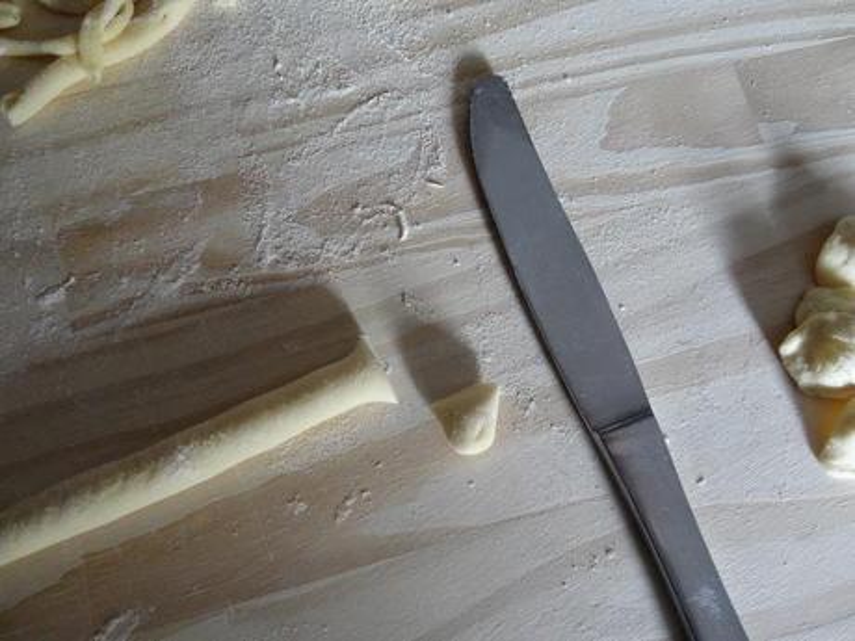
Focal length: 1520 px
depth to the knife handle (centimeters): 44.1
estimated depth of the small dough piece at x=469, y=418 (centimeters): 44.2
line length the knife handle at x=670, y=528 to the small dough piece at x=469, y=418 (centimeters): 6.6
